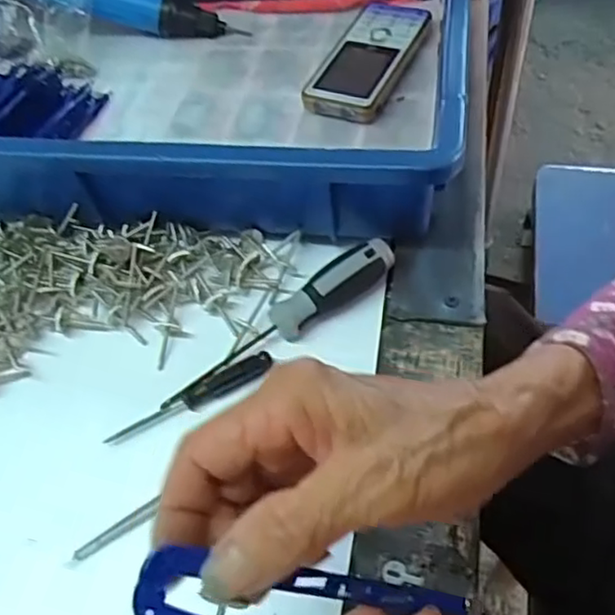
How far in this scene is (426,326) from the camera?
0.36 m

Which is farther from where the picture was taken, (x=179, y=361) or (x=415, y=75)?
(x=415, y=75)

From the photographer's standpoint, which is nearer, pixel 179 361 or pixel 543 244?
pixel 179 361

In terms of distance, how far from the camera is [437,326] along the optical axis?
35.6 cm

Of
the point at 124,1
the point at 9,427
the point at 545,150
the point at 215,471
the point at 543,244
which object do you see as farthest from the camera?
the point at 545,150

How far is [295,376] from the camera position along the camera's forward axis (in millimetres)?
210

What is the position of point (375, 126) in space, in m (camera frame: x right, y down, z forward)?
(0.048, -0.126, 0.450)

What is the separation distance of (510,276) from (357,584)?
1.00 m

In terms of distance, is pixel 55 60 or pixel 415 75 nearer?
pixel 415 75

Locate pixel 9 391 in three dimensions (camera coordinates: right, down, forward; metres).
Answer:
(-0.165, 0.047, 0.361)

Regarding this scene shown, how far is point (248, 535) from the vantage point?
190 mm

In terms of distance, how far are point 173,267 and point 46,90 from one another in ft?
0.70

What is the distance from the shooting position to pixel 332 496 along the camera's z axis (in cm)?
18.7

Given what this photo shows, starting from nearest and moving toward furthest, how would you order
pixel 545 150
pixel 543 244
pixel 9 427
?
1. pixel 9 427
2. pixel 543 244
3. pixel 545 150

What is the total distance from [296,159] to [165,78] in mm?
237

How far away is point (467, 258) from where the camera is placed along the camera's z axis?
37.7 cm

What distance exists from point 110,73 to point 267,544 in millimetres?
456

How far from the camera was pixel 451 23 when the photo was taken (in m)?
0.40

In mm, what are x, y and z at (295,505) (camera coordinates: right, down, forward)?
(-3, 57, 189)

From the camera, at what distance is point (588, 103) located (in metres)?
1.54

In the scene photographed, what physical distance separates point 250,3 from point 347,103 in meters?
0.19

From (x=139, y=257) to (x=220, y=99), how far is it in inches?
6.93

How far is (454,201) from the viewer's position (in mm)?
399
